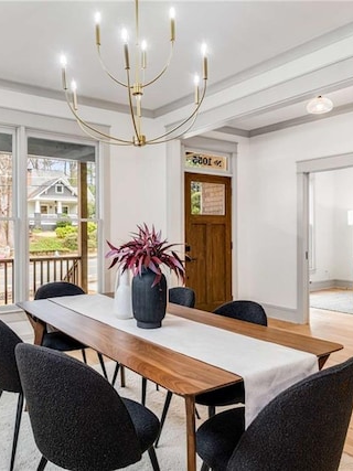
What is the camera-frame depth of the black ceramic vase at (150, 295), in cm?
200.0
